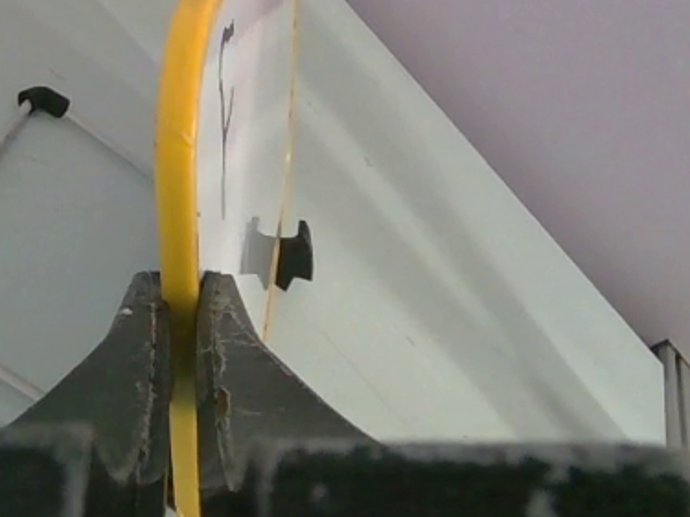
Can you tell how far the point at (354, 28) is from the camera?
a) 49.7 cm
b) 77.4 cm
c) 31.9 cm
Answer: b
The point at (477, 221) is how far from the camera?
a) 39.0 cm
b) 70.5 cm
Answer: b
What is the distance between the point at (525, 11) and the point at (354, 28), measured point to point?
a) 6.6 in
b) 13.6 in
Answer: a
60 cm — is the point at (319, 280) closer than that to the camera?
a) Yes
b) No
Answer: a
